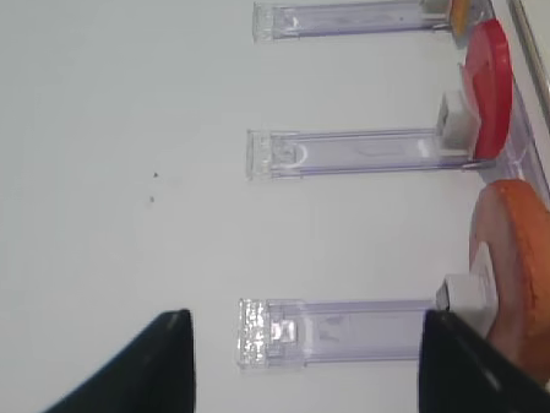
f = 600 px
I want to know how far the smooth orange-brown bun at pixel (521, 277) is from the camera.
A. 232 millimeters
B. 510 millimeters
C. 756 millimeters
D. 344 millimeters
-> A
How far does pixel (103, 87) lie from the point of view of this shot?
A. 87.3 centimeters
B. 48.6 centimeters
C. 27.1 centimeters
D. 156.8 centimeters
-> B
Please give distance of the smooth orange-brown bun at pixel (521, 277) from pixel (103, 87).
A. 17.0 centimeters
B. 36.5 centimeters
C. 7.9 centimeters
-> B
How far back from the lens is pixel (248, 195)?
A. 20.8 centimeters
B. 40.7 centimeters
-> B
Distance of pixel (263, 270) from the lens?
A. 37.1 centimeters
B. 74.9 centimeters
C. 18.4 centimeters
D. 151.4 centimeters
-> A
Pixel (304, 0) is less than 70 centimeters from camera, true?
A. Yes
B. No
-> A
